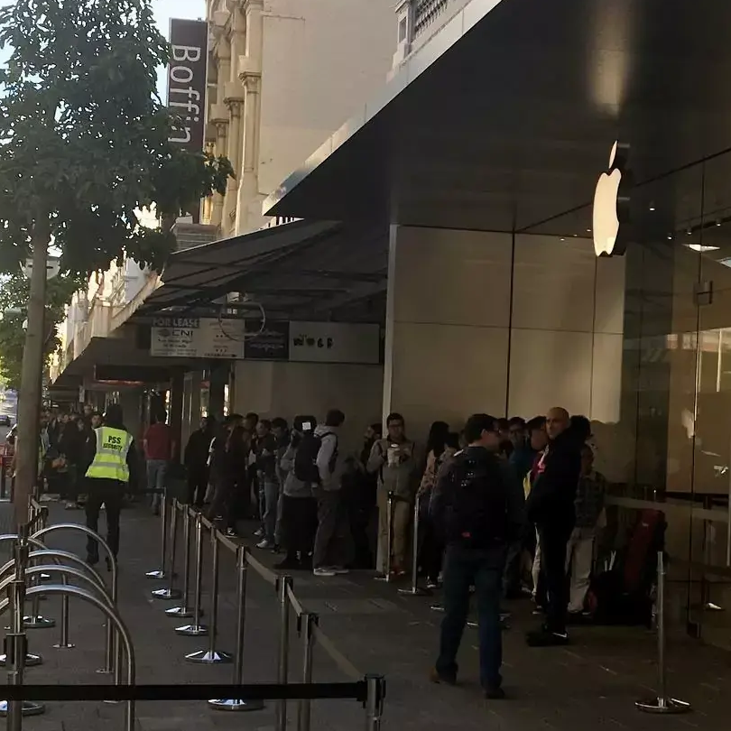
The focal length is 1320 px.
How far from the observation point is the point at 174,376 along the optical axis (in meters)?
37.8

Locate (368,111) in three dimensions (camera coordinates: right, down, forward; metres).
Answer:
(0.03, -2.01, 10.50)

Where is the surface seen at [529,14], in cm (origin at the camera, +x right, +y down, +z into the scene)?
(94, -200, 755)

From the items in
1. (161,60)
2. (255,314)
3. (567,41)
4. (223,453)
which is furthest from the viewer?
(255,314)

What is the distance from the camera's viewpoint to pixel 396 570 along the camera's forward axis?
14.8m

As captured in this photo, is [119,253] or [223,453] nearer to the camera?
[119,253]

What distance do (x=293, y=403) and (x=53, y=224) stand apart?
1170 centimetres

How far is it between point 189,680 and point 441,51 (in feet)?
15.1

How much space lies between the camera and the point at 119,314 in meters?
24.6

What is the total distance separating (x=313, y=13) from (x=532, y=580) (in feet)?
65.5

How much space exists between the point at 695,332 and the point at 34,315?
709 cm

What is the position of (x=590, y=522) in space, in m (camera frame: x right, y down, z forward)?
(2.05, 1.43, 11.96)

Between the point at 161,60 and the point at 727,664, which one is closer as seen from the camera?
the point at 727,664

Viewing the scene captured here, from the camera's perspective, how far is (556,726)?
7948 mm

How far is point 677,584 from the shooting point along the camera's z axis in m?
11.9

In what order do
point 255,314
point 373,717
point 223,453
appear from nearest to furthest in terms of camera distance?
point 373,717 → point 223,453 → point 255,314

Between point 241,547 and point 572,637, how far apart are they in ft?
11.7

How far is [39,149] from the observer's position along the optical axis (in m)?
13.8

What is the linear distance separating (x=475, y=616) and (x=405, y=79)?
17.8 ft

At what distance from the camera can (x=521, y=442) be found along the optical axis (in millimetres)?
13455

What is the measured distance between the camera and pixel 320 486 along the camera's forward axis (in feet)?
50.2

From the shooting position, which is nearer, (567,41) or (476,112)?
(567,41)

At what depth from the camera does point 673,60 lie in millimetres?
8451
